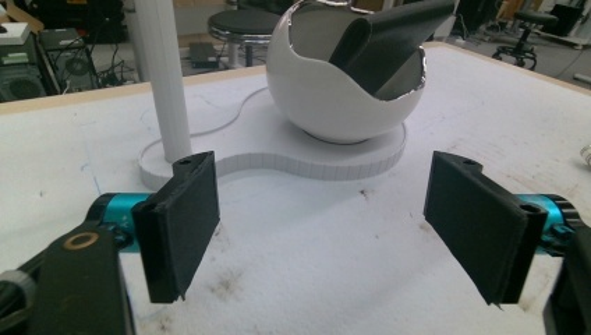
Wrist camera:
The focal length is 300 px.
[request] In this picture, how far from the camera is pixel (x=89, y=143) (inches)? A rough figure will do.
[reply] 10 inches.
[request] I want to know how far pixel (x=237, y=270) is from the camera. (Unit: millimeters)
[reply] 175 millimeters.
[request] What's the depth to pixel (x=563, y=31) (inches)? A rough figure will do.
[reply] 142 inches.
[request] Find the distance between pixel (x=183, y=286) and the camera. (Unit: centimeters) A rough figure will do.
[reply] 8 centimeters.
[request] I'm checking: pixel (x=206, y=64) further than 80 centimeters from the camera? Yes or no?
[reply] Yes.
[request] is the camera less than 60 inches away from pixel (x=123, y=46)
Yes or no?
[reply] No.
